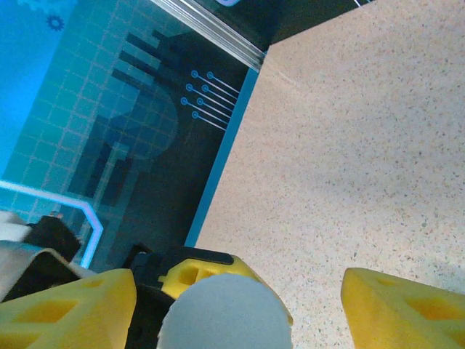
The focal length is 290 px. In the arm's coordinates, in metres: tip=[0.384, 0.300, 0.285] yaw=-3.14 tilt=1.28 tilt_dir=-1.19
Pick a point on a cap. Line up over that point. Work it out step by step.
Cap: pixel (225, 313)
Going straight down, the gripper lands at: (237, 283)
Error right in the image ≈ -0.002 m
Error up in the image ≈ -0.010 m
Image right, in the arm's axes = (cos(yaw), sin(yaw)) = (cos(-3.14), sin(-3.14)) = (-1.000, -0.002)
Image up, in the arm's axes = (-sin(yaw), cos(yaw)) = (0.002, -1.000)
Move = error right × image right + error up × image up = -0.002 × (-1.000, -0.002) + (-0.010) × (0.002, -1.000) = (0.002, 0.010) m
New position = tip + move = (0.384, 0.300) + (0.002, 0.010) = (0.386, 0.310) m
Distance to move = √(0.002² + 0.010²) = 0.010 m
Lined up to begin with (within 0.02 m)? 0.010 < 0.02, so yes
